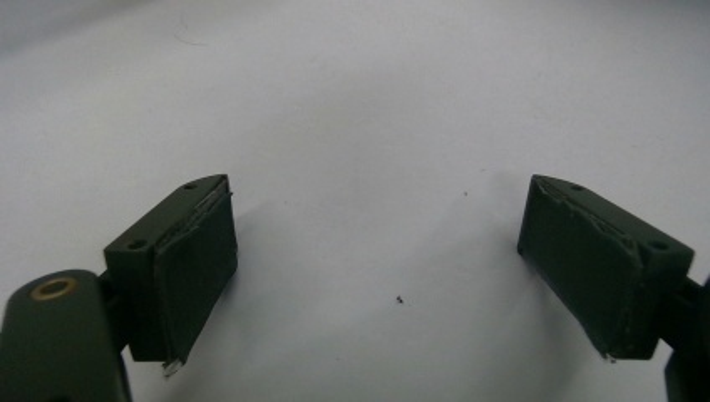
Measured from the camera, the spot at pixel (511, 54) is 137 millimeters away.
Measured from the camera, the spot at pixel (278, 235) is 106 millimeters away.
Measured from the camera, the spot at pixel (347, 133) is 121 millimeters away.
Measured from the camera, the spot at pixel (267, 128) is 121 millimeters away.
